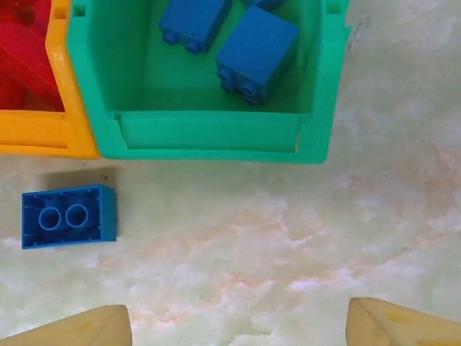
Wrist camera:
Input: If I nudge the blue brick at pixel (73, 215) away from the blue lego at pixel (255, 57), which way does it travel in the photo, left or right?
Output: Left.
Input: If objects were handed over in order from the top of the image to the bottom, which of the blue lego at pixel (255, 57) or the blue brick at pixel (73, 215) would be handed over first?
Output: The blue lego.
Input: From the camera's angle, does the blue brick at pixel (73, 215) head right if it's pushed away from the blue lego at pixel (255, 57)?
Output: No.
Input: Suppose a haze effect is added that grows stronger toward the bottom of the picture; which of the blue lego at pixel (255, 57) or the blue brick at pixel (73, 215) looks hazier?
Output: The blue brick.
